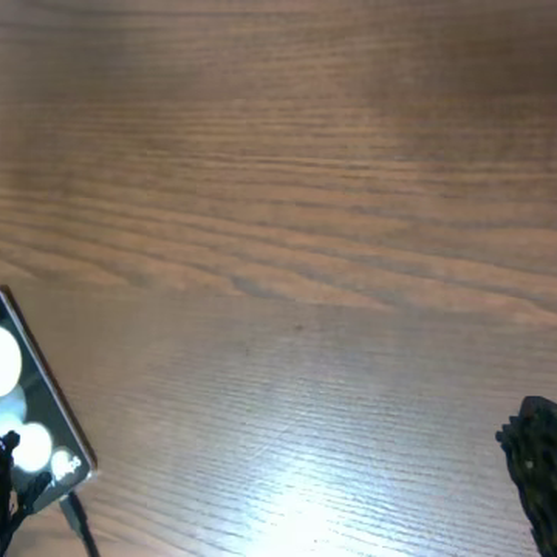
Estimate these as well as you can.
Are my finger tips less than 0.2m off from the phone? Write 1 for yes and 0 for no.
Answer:
0
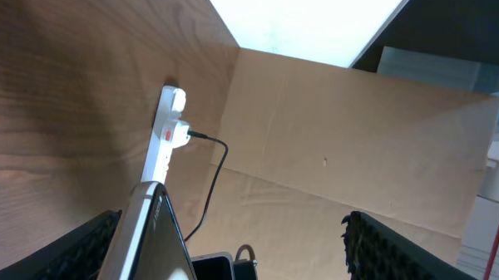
Are my finger tips less than 0.05m off from the phone at (147, 255)? Write 1 for yes and 0 for no.
Answer:
1
